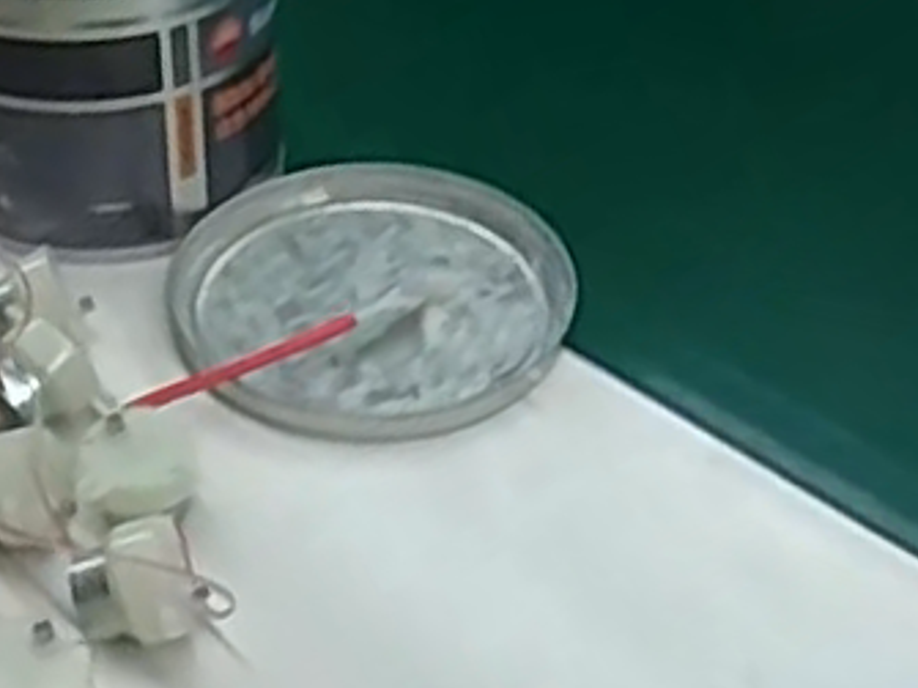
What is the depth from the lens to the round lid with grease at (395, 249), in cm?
52.1
